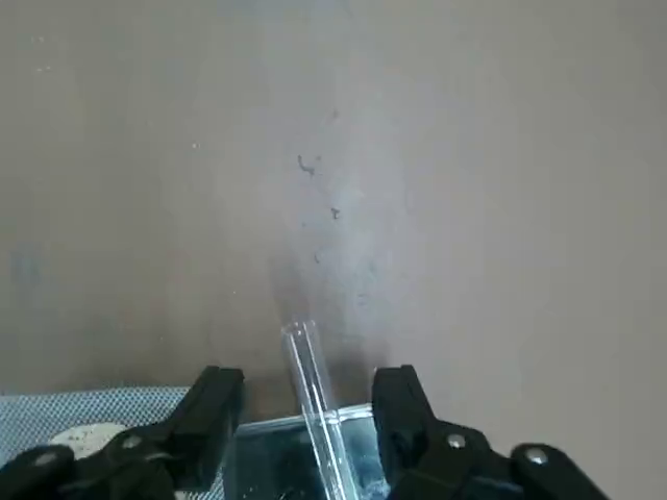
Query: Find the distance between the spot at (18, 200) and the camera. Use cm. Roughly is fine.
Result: The depth is 24 cm.
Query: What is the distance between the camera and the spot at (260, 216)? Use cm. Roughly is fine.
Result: Somewhere near 25 cm.
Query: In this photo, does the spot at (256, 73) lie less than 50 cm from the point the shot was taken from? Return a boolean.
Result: true
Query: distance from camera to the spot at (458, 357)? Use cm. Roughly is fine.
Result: It's 25 cm away.
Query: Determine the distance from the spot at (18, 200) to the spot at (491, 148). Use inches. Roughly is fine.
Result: About 12 in apart.
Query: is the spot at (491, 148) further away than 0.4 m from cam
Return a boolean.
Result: false
